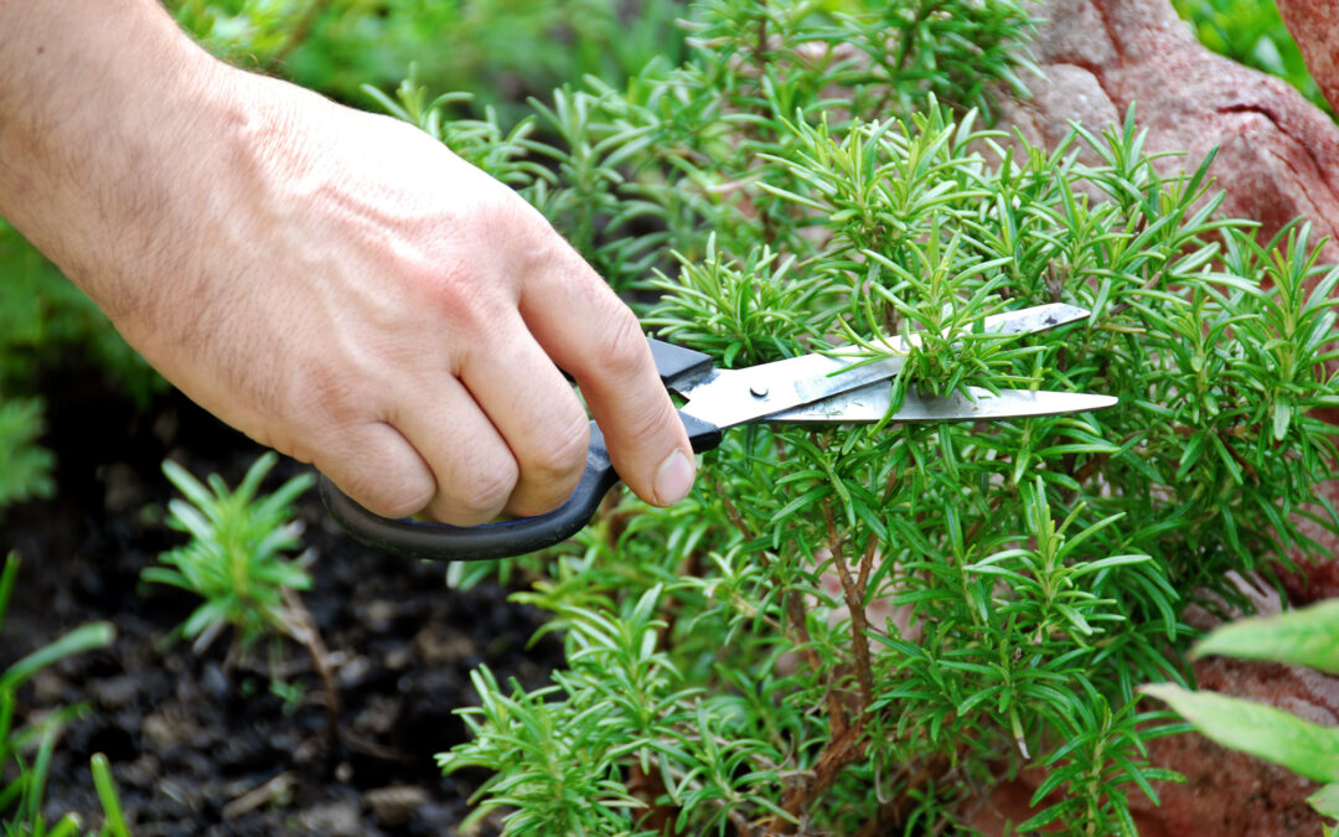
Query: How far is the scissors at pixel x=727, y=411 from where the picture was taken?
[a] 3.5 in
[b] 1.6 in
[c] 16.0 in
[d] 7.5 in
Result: c
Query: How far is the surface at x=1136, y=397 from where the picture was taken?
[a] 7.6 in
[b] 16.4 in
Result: b
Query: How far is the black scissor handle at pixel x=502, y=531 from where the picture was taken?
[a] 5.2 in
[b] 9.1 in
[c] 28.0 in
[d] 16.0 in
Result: d
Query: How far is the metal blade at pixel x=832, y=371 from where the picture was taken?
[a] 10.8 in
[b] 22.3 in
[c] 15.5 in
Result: c
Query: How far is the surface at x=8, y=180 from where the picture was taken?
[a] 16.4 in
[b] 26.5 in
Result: a
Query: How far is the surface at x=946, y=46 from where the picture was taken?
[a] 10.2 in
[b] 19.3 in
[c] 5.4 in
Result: b
